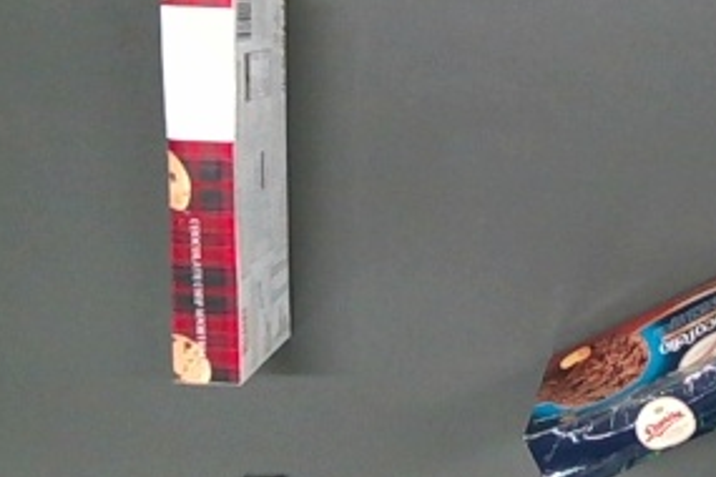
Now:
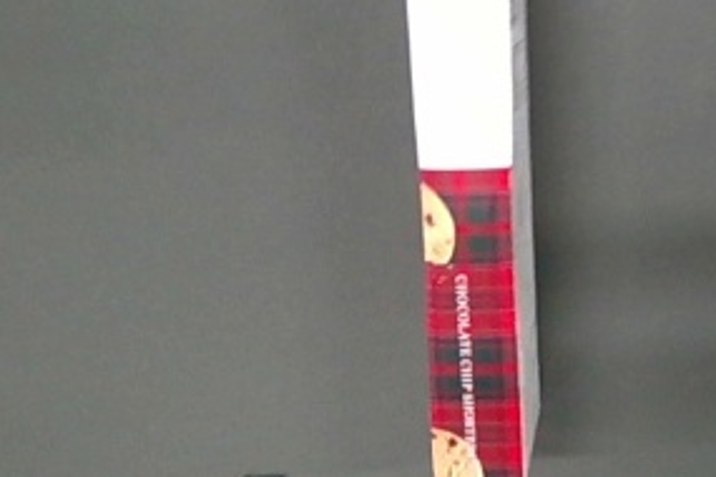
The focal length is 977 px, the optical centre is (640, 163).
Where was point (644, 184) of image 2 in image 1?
[374, 165]
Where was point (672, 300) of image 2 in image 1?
[395, 257]
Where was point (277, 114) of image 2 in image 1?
[95, 92]
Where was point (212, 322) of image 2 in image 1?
[40, 251]
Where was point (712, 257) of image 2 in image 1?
[426, 226]
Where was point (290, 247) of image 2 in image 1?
[102, 196]
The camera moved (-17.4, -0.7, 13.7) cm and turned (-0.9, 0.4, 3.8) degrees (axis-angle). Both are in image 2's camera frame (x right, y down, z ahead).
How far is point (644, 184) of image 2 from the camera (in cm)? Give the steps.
Match in image 1: (374, 165)
Lens distortion: small
With the camera's turn undone = (374, 165) rotated by (0.9, -0.4, -3.8) degrees = (367, 168)
Disparity in x = 367 − 644 = -277 px
Pixels from centre = 367 − 640 = -273 px
Depth = (focal length × move right − pixels from centre × move ahead) / disparity = (977 × (-17.4) − (-273) × 13.7) / (-277) = (-16999.8 − (-3740.1)) / (-277) = -13259.7 / (-277) = 47.9 cm
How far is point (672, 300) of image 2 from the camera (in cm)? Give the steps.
Match in image 1: (395, 257)
Lens distortion: small
With the camera's turn undone = (395, 257) rotated by (0.9, -0.4, -3.8) degrees = (394, 258)
Disparity in x = 394 − 672 = -278 px
Pixels from centre = 394 − 640 = -246 px
Depth = (focal length × move right − pixels from centre × move ahead) / disparity = (977 × (-17.4) − (-246) × 13.7) / (-278) = (-16999.8 − (-3370.2)) / (-278) = -13629.6 / (-278) = 49.0 cm
